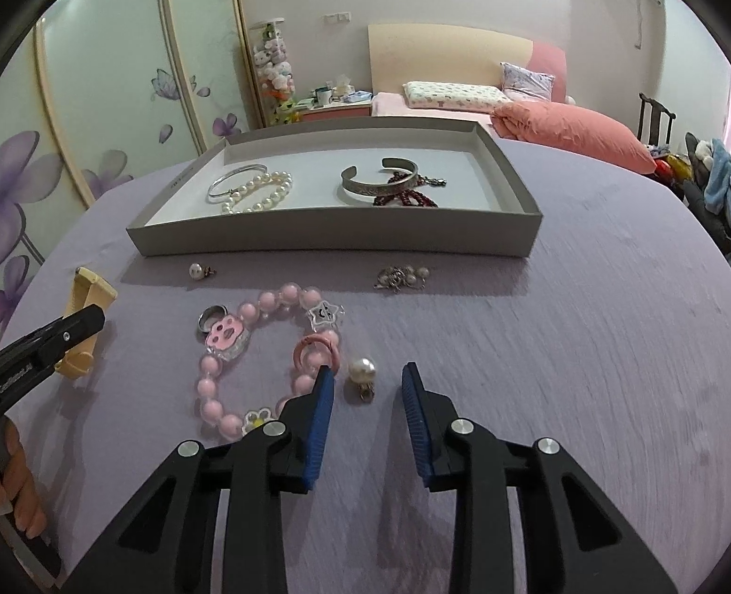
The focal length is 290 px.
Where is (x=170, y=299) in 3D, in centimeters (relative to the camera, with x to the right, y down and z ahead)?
(-13.8, 0.1, 17.2)

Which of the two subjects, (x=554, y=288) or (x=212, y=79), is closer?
(x=554, y=288)

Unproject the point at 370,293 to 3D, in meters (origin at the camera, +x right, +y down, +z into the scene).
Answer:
(0.003, -0.002, 0.160)

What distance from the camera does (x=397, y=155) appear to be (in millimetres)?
278

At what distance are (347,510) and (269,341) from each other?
9.1 cm

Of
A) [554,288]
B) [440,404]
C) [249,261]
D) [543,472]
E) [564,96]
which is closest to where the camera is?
[543,472]

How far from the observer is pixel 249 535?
0.038 metres

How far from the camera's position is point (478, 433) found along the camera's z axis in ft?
0.224

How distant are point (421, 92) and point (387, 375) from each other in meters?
1.755

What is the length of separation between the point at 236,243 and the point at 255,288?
1.70 inches

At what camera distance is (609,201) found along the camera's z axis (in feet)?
0.718

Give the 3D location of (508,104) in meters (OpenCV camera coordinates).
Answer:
(0.631, -0.857, 0.962)

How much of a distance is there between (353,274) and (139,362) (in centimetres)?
15.1

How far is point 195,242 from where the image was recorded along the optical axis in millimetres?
191

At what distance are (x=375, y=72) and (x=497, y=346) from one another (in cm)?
208.2

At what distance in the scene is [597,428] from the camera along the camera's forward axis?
9.4 cm

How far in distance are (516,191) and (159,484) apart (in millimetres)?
243

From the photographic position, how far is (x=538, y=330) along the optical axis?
0.135 metres

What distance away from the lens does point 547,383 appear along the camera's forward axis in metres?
0.115

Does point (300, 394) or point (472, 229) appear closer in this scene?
point (300, 394)

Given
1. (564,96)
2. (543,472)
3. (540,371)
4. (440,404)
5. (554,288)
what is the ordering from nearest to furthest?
1. (543,472)
2. (440,404)
3. (540,371)
4. (554,288)
5. (564,96)

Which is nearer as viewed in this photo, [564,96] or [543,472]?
[543,472]

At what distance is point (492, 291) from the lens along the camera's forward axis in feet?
0.507
